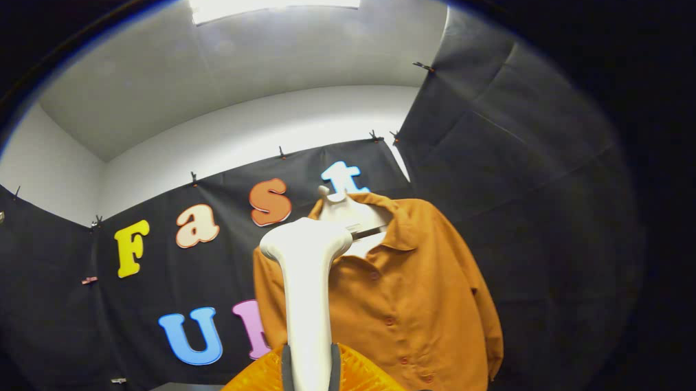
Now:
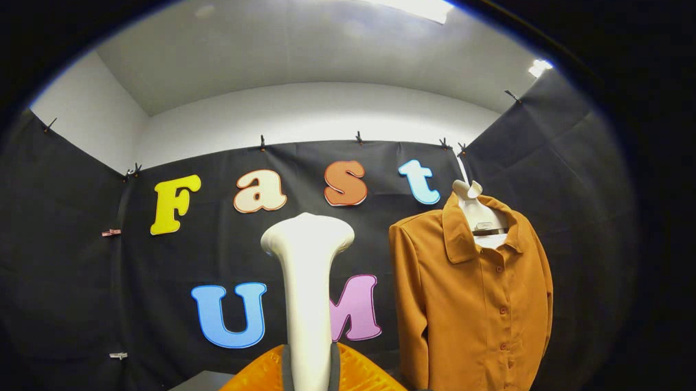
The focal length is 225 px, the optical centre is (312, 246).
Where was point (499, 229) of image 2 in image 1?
[380, 227]
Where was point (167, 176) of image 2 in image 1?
[122, 224]
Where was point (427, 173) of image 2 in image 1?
[354, 172]
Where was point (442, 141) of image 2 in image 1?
[372, 134]
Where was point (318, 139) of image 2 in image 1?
[243, 163]
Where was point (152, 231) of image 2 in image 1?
[120, 274]
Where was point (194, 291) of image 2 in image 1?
[160, 321]
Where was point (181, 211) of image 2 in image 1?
[138, 254]
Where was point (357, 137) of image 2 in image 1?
[280, 152]
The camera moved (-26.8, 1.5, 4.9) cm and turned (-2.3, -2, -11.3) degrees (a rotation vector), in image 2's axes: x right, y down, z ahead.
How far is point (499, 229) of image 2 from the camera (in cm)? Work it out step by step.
Match in image 1: (380, 227)
Lens distortion: too large to triangulate
Depth by eye ~ 37.8 cm
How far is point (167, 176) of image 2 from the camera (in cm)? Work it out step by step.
Match in image 1: (122, 224)
Lens distortion: too large to triangulate
Depth by eye ~ 97.3 cm
